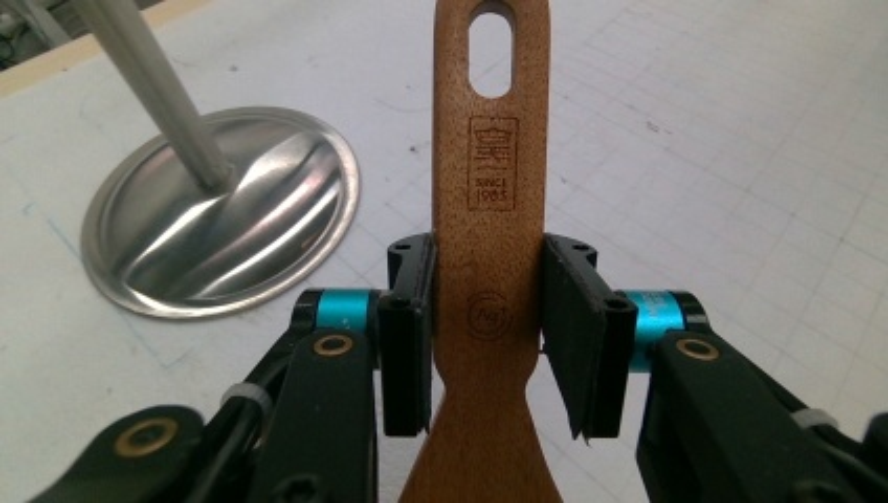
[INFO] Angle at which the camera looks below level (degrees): 57
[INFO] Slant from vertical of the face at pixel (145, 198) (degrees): 85
